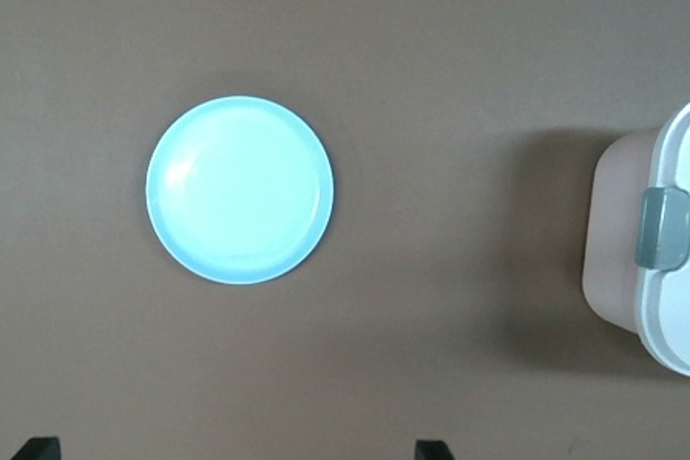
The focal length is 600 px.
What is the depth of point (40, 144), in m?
0.603
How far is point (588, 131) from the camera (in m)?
0.618
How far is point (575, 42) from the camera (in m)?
0.611
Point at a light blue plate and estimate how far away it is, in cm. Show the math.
Position in the image: (241, 187)
Opposite edges: (240, 96), (240, 283)
Size in the image = 283 - 96 = 187 px
Physical size ≈ 18.6 cm
Distance = focal length × physical size / size in the image = 600 × 18.6 / 187 = 59.7 cm
